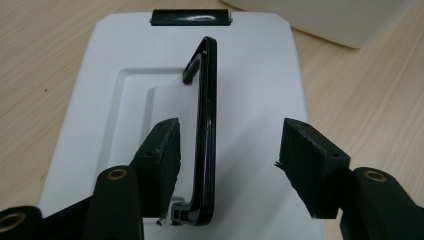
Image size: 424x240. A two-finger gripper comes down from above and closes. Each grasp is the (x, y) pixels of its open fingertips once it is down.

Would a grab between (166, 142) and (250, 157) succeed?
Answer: Yes

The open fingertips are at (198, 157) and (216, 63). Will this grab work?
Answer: No

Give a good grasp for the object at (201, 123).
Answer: [[181, 131], [234, 132]]

